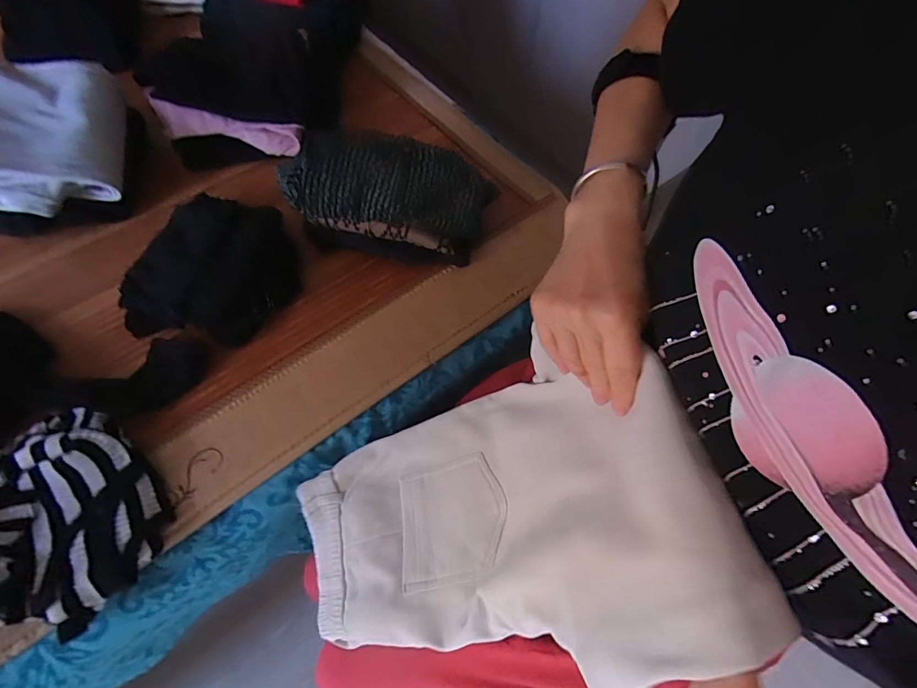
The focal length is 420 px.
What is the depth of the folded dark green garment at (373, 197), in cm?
61.5
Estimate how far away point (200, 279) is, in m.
0.560
